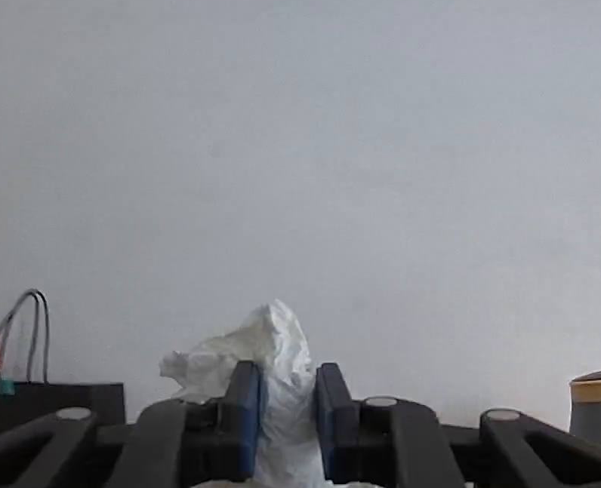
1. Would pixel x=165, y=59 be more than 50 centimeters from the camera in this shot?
yes
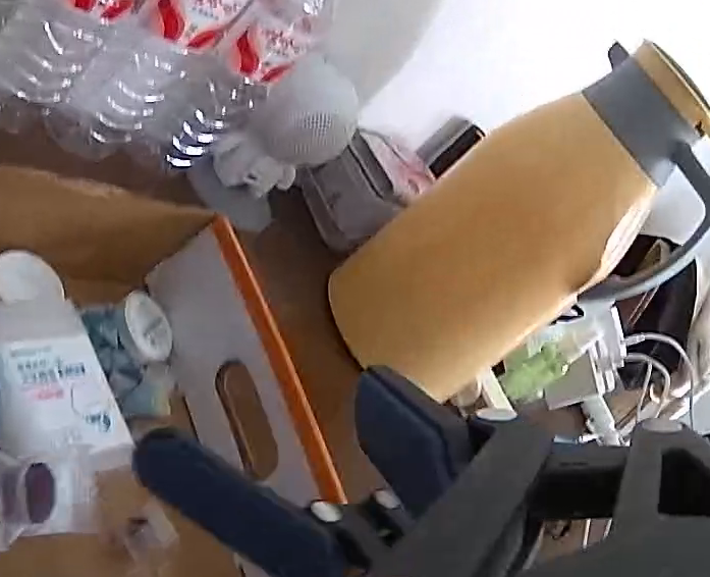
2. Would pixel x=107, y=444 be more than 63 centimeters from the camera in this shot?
no
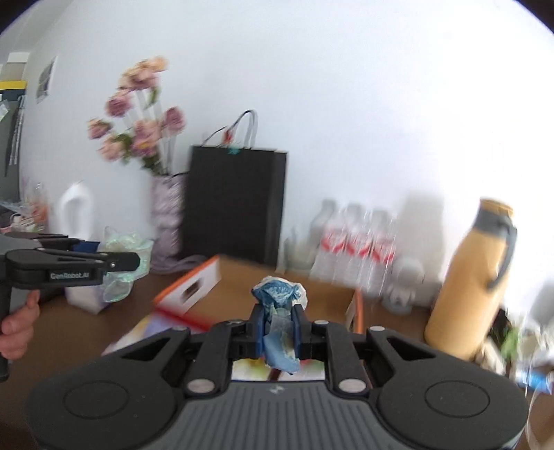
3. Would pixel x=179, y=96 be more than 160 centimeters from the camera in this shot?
no
